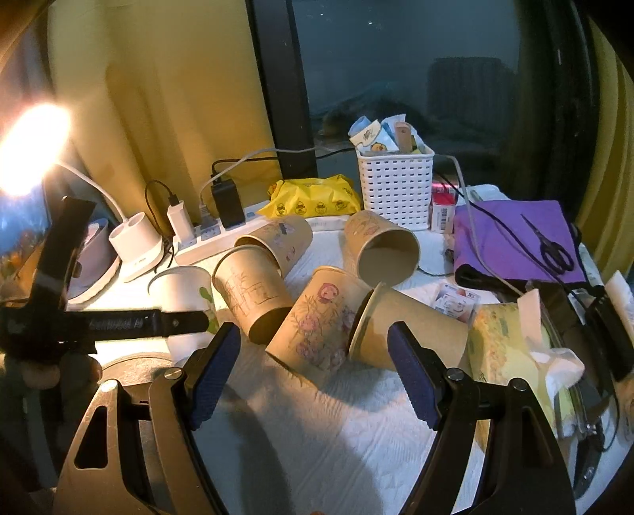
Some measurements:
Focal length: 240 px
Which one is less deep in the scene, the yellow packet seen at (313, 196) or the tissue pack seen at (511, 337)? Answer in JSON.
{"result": "tissue pack"}
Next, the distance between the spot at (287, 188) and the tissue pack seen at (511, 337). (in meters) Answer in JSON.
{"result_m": 0.326}
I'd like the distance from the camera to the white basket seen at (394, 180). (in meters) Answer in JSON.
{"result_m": 0.292}
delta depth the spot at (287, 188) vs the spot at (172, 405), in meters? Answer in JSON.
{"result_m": 0.286}
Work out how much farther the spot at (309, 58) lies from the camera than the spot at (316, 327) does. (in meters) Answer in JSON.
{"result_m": 0.171}
